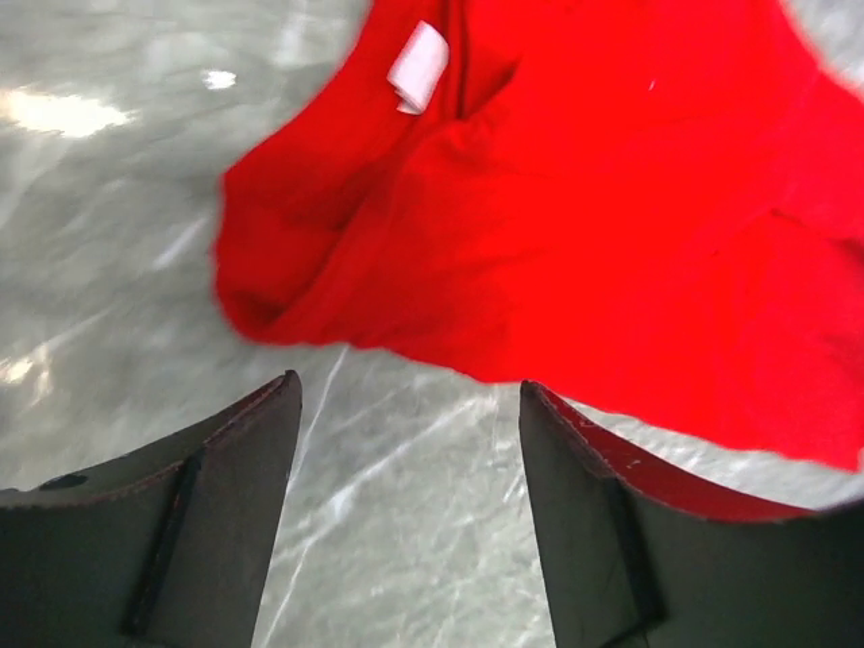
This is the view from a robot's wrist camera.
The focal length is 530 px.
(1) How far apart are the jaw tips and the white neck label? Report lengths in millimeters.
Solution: about 121 millimeters
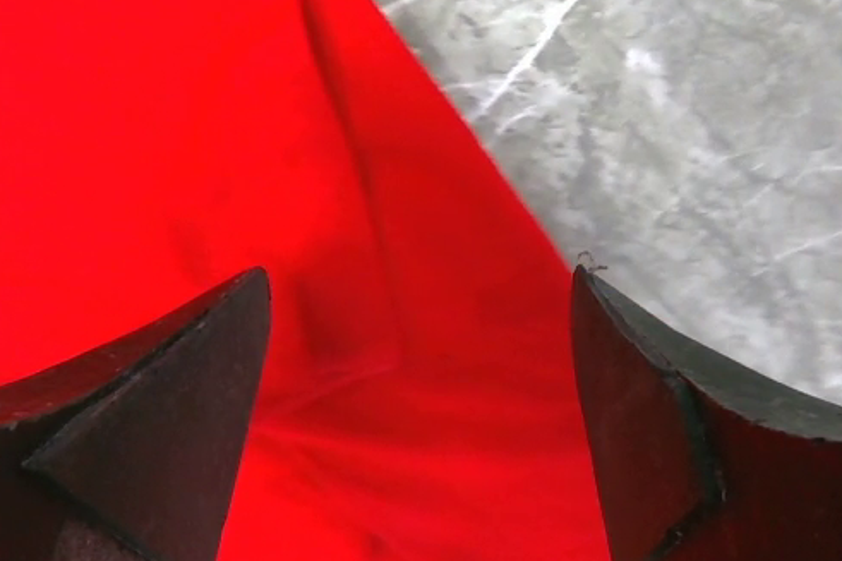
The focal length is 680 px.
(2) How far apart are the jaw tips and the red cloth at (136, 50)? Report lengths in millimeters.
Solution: about 82 millimeters
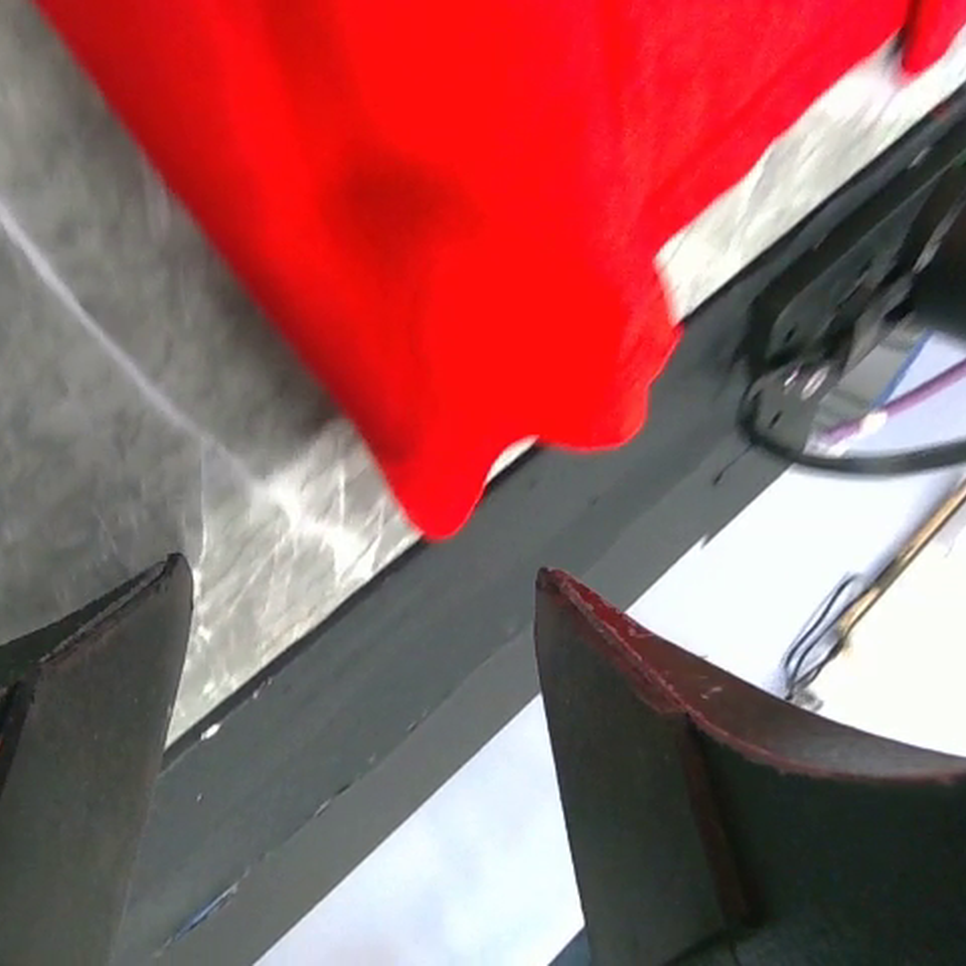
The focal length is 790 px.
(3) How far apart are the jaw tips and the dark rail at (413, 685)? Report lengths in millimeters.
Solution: about 92 millimeters
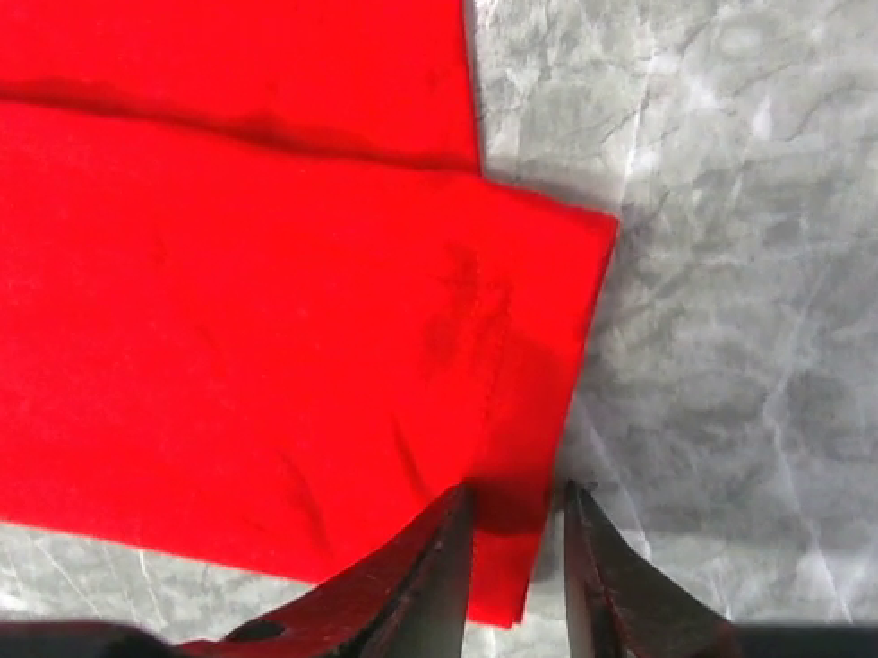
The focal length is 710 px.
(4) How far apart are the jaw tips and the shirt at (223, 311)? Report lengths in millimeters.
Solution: about 71 millimeters
